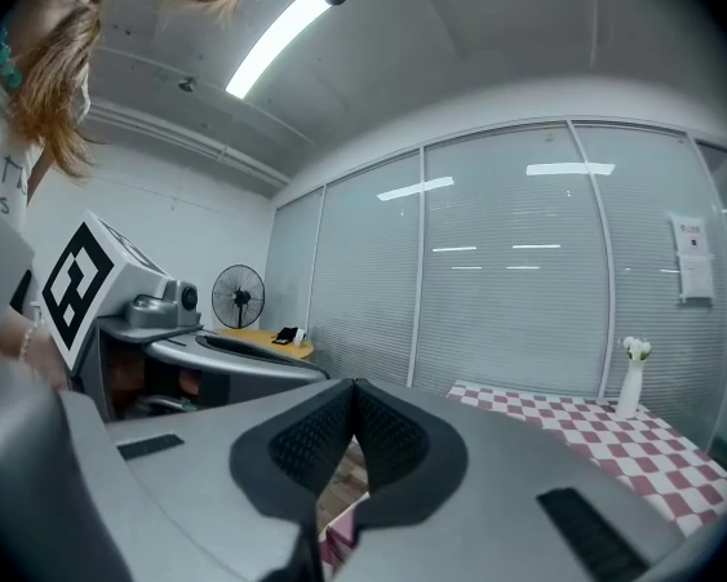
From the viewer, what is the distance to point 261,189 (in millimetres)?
2567

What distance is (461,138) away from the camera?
1.085 meters

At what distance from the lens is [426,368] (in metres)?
1.122

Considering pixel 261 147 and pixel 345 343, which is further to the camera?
pixel 261 147

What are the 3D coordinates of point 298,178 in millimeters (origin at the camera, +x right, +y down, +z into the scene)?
(-855, -1497, 2297)

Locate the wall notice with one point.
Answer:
(694, 276)

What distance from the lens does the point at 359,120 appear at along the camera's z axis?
1.726 m

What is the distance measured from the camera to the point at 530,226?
84.0 centimetres

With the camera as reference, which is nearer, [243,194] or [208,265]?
[208,265]

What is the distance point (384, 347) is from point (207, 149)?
111.29 inches

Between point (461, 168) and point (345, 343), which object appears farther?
point (345, 343)

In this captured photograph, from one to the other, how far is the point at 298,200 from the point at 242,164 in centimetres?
91.0

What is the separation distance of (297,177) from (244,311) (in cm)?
192.3

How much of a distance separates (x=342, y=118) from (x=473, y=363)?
2.831 metres

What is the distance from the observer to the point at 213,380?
0.089 m

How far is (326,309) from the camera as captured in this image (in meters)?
1.700

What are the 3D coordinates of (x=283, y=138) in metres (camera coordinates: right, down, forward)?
(-1.092, -2.100, 2.142)

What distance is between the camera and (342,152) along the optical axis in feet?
5.981
